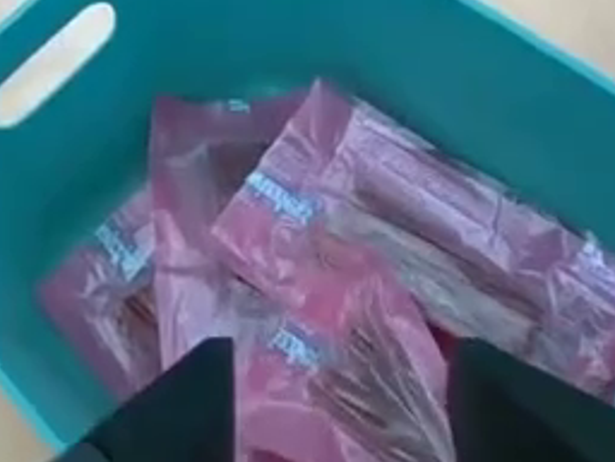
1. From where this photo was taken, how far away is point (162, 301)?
22.1 cm
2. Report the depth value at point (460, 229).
21.5 cm
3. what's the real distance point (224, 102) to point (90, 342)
9.3 cm
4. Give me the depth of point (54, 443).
18.5 cm
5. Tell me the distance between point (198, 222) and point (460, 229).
7.7 cm
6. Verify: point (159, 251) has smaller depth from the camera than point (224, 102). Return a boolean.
True
